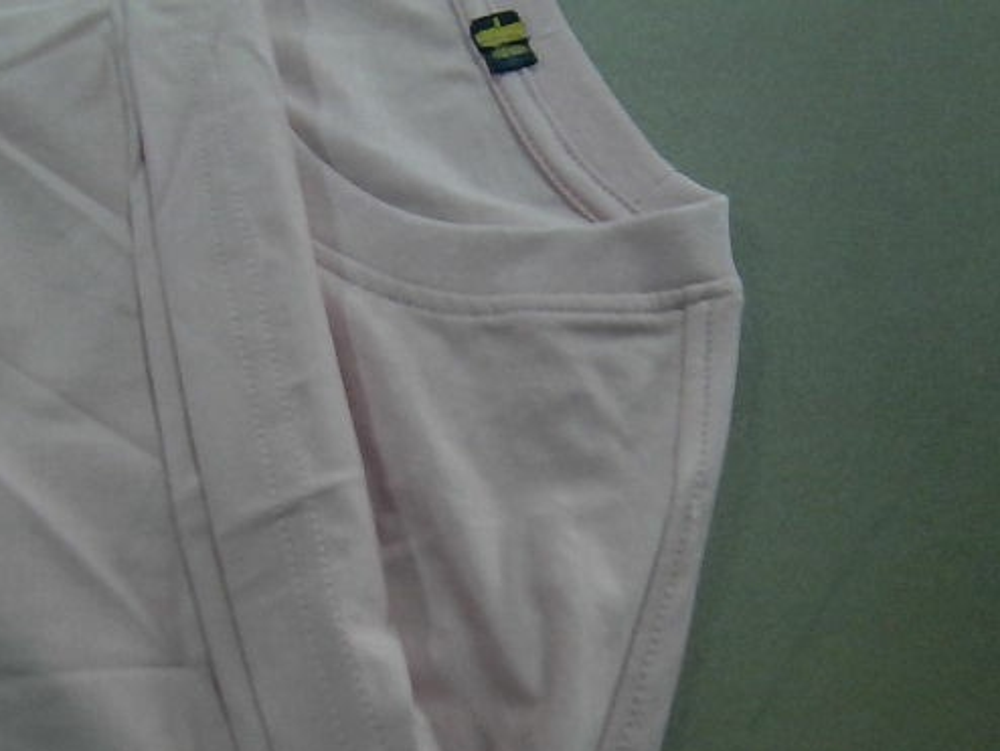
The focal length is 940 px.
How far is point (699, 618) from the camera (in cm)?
17.3
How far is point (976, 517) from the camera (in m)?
0.179
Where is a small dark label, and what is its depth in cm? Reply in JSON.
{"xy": [501, 39], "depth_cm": 22.1}
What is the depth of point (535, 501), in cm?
18.1
